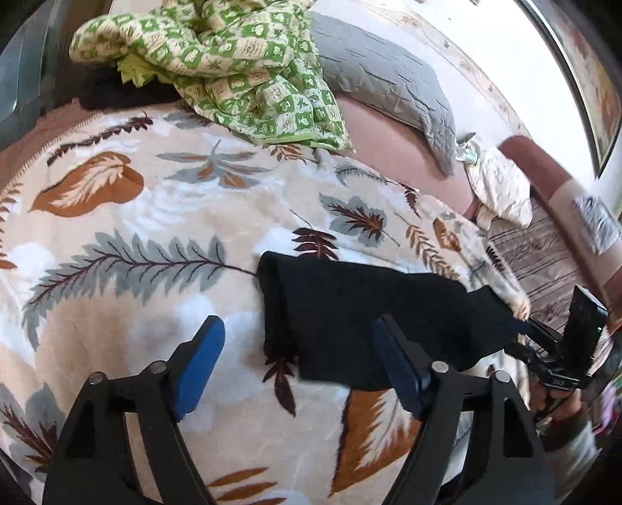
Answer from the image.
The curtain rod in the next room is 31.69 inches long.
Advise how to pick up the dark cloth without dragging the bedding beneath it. Pinch a raised fold or edge of the cloth lightly and lift it straight up.
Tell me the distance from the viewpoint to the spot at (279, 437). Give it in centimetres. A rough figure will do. 14 centimeters
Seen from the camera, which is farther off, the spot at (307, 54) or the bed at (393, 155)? the bed at (393, 155)
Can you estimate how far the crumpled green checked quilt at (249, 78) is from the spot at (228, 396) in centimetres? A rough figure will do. 47 centimeters
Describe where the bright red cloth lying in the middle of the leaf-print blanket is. The cloth lying in the middle of the blanket is black, not red.
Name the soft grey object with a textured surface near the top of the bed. A pillow
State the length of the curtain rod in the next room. The curtain rod in the next room is 31.69 inches long.
